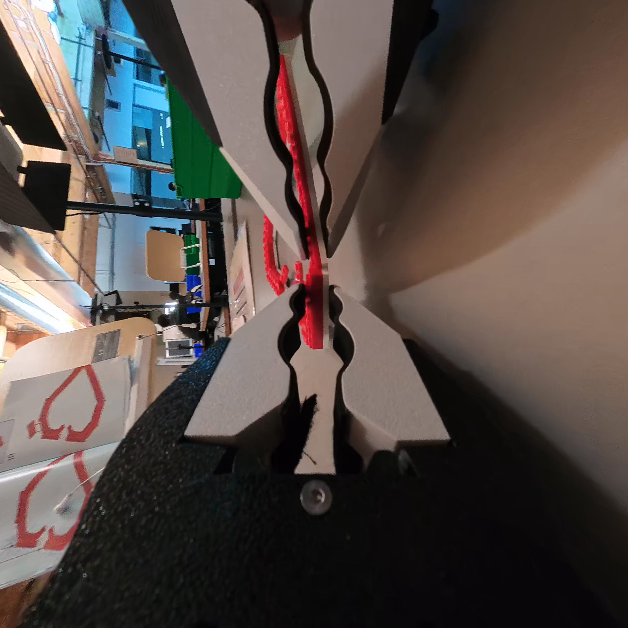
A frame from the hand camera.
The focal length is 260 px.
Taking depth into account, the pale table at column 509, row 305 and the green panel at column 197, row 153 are 428mm apart.
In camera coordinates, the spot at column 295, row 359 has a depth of 250mm.
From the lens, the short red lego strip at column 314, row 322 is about 142mm away.
